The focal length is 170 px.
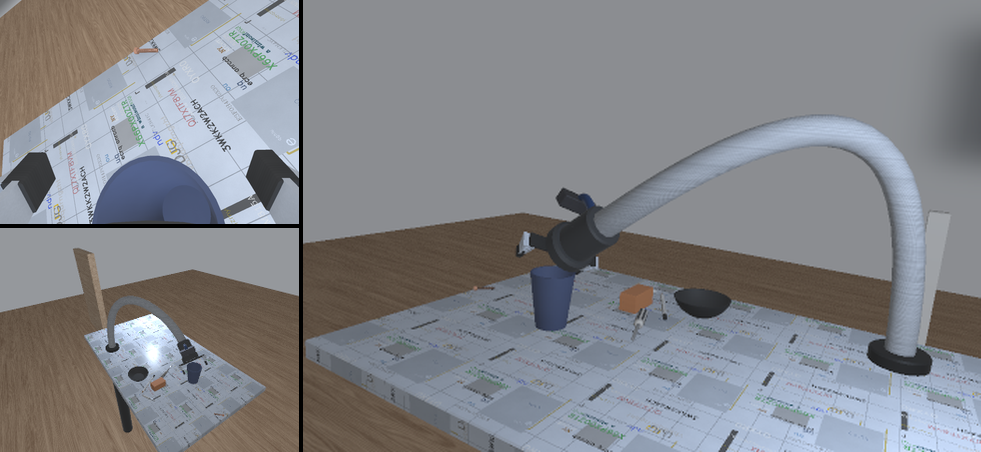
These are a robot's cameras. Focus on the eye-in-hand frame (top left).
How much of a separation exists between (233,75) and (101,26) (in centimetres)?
212.9

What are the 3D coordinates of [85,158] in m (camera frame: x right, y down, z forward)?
(-0.087, 0.063, 0.236)

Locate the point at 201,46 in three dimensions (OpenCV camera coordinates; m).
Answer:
(0.070, -0.089, 0.235)

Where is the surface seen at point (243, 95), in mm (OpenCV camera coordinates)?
(102, -18, 188)

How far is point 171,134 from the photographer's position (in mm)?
203

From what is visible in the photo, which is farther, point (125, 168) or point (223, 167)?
point (223, 167)

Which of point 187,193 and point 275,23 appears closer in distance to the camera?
point 187,193

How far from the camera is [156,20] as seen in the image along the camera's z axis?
1673 mm

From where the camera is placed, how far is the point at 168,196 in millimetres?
174

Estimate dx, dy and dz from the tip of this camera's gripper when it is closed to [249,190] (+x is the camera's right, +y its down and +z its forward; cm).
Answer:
(8.8, 4.2, 6.3)

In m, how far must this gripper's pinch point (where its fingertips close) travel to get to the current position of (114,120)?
0.160

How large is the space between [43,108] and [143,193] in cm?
200.0

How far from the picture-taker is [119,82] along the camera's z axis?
26.8cm

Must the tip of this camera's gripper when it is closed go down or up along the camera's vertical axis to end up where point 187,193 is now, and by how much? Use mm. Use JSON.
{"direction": "down", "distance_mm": 51}

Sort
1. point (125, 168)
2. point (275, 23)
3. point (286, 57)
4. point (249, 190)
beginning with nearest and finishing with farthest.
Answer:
1. point (125, 168)
2. point (249, 190)
3. point (286, 57)
4. point (275, 23)

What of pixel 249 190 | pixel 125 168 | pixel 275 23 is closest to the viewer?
pixel 125 168

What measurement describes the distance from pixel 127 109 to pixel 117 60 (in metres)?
1.528

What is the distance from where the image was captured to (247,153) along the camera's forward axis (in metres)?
0.166

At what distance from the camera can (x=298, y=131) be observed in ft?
0.517

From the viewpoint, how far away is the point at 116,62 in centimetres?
165.7

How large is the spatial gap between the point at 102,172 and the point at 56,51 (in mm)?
2372

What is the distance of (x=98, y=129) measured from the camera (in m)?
0.248

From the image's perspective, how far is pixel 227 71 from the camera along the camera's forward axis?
206 millimetres

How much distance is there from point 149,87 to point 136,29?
1680 mm

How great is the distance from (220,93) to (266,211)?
0.391ft

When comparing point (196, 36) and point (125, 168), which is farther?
point (196, 36)

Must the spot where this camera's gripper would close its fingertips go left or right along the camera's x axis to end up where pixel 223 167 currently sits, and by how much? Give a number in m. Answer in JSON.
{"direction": "right", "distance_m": 0.071}
